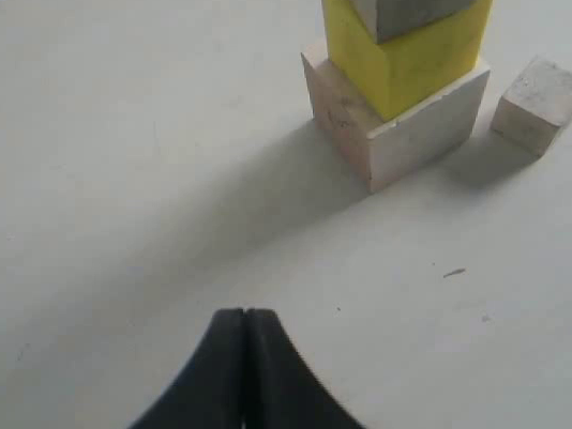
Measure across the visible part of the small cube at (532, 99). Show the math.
Actual span ≈ 4.0 cm
Edge pixels: (511, 86), (568, 123)
Apparent span = √((568 − 511)² + (123 − 86)²) = 68 px
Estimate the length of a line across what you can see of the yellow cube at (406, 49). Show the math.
Actual span ≈ 8.1 cm
Edge pixels: (328, 46), (478, 52)
Apparent span = √((478 − 328)² + (52 − 46)²) = 150 px
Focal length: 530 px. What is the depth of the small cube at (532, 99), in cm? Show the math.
Depth = focal length × actual span ÷ apparent span = 530 × 4.0 ÷ 68 = 31.2 cm
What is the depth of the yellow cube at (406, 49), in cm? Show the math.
Depth = focal length × actual span ÷ apparent span = 530 × 8.1 ÷ 150 = 28.6 cm
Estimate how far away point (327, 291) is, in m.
0.35
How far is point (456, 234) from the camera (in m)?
0.35
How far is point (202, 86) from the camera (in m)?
0.44
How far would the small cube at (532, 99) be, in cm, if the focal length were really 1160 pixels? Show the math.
Depth = focal length × actual span ÷ apparent span = 1160 × 4.0 ÷ 68 = 68.2 cm
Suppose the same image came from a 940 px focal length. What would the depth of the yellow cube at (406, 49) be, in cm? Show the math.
Depth = focal length × actual span ÷ apparent span = 940 × 8.1 ÷ 150 = 50.8 cm
